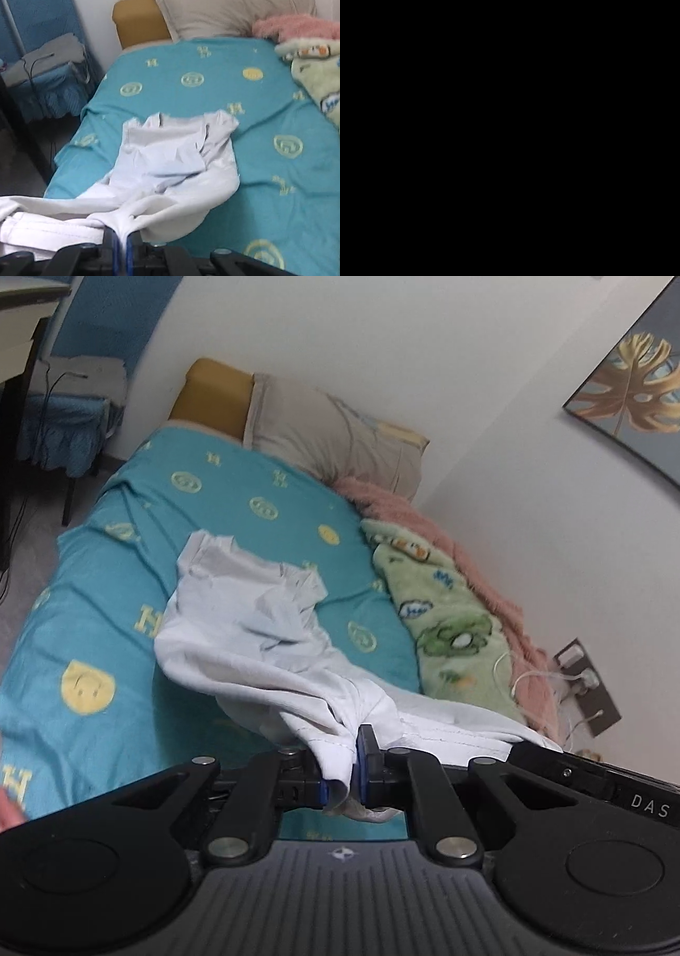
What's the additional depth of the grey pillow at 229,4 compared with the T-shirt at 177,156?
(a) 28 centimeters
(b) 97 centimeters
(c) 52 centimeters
(c)
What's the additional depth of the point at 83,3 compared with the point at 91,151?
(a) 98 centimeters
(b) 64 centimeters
(b)
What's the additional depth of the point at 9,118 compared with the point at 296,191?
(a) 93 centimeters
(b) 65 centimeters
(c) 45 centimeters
(c)
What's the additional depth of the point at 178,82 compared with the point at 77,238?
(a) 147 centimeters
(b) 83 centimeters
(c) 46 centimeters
(b)
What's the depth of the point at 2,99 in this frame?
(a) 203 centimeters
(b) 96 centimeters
(b)
